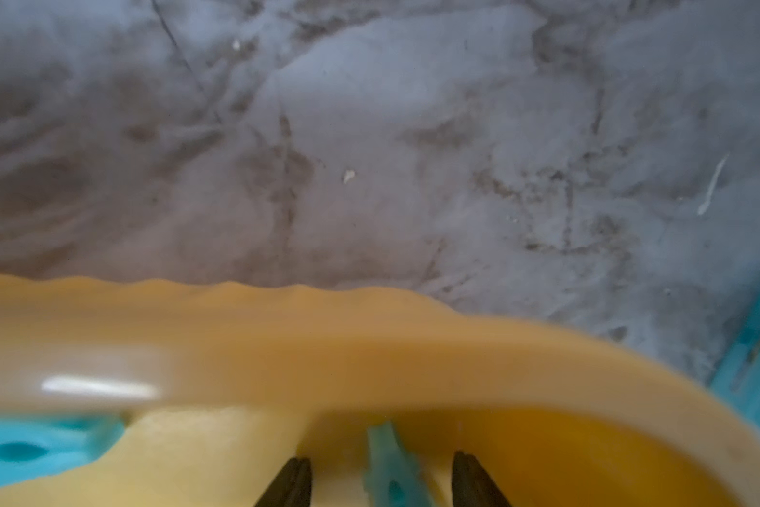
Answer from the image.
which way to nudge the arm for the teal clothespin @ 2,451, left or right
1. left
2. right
1

